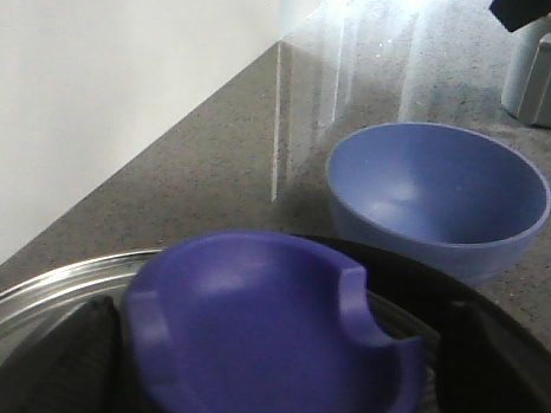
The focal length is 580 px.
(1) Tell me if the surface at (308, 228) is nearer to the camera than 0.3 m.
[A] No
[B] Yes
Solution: [A]
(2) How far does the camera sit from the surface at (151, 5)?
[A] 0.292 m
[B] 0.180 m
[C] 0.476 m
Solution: [C]
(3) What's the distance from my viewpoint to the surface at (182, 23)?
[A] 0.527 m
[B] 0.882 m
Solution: [A]
